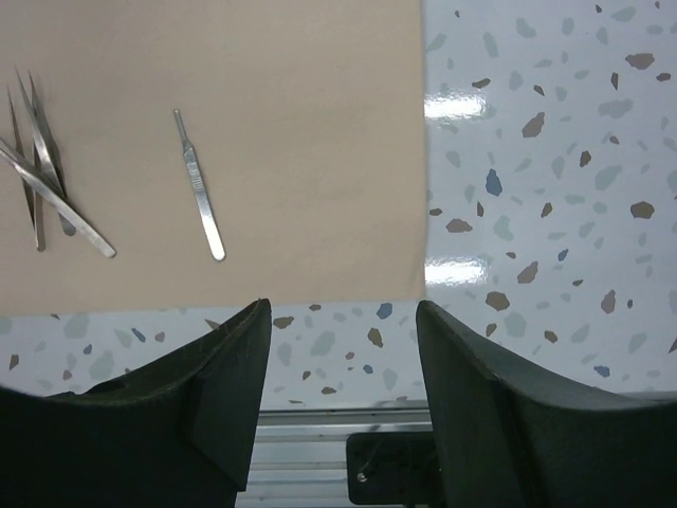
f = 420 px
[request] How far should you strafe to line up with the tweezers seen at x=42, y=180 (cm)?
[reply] left by 24.6
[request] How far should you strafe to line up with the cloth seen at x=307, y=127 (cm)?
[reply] left by 3.0
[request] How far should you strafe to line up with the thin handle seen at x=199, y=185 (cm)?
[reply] left by 12.0
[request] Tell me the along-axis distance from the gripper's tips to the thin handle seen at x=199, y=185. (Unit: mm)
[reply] 184
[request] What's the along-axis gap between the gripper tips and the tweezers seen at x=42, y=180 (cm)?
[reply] 18.1
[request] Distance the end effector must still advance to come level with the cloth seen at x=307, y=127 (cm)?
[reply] 21.0
